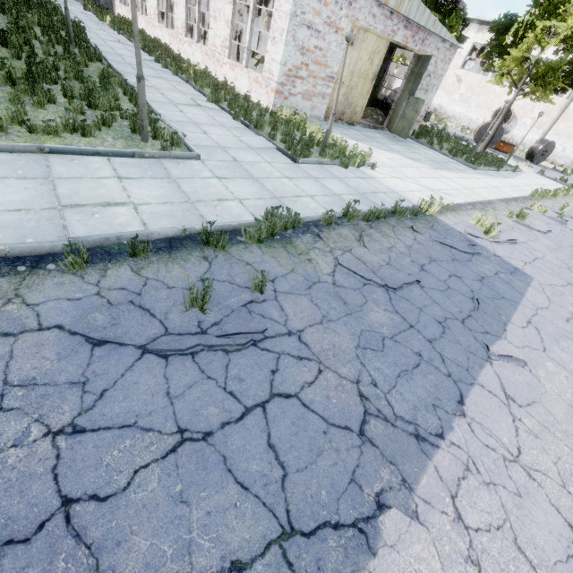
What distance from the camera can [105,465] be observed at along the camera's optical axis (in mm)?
2178

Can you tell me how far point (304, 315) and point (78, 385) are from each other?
2.57 m

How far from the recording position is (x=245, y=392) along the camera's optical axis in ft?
9.50

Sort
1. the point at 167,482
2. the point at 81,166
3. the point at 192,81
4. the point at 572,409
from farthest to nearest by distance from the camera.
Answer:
the point at 192,81
the point at 81,166
the point at 572,409
the point at 167,482

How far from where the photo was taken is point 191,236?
461cm

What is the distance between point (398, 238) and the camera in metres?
6.62

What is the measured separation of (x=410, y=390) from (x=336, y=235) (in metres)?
3.36

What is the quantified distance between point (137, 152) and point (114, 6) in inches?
1498

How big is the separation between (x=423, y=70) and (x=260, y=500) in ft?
63.4

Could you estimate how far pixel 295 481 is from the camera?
243 centimetres

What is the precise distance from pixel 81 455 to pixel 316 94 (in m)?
16.6

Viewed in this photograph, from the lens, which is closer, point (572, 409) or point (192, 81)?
point (572, 409)

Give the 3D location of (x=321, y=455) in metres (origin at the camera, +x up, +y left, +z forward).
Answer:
(-1.55, -0.33, 2.64)

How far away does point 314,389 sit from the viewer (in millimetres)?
3121

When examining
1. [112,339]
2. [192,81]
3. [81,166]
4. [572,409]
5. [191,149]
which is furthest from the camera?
[192,81]

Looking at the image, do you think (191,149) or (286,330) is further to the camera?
(191,149)

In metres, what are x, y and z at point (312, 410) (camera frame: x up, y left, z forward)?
(-1.27, -0.27, 2.94)

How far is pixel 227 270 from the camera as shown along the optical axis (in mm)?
4082

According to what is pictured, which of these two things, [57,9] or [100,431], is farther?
[57,9]

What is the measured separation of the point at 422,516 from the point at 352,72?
1783cm

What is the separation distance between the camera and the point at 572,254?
9.11 meters

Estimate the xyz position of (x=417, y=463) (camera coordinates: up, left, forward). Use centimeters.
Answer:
(-173, -129, 281)

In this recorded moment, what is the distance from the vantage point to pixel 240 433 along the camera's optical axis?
259 cm
